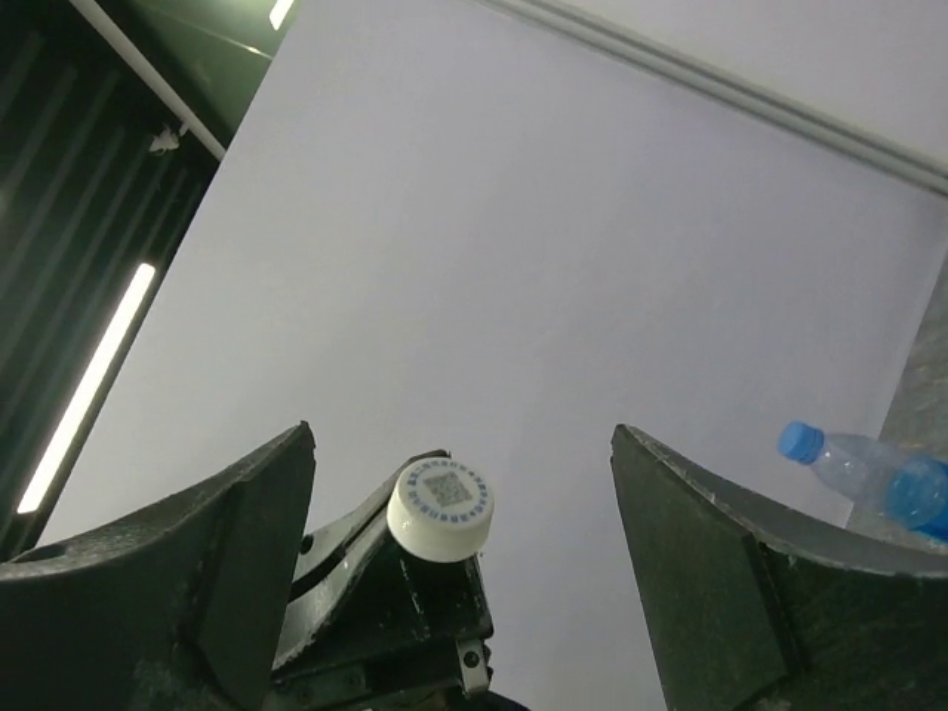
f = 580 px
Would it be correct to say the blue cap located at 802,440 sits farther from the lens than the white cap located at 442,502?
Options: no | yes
yes
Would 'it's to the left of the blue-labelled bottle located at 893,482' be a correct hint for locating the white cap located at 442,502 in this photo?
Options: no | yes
yes
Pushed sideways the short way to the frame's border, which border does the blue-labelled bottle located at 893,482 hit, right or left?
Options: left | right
right
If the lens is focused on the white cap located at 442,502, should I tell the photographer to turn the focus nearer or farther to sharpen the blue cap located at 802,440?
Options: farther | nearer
farther
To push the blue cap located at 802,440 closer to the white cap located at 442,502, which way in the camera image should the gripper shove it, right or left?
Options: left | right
left
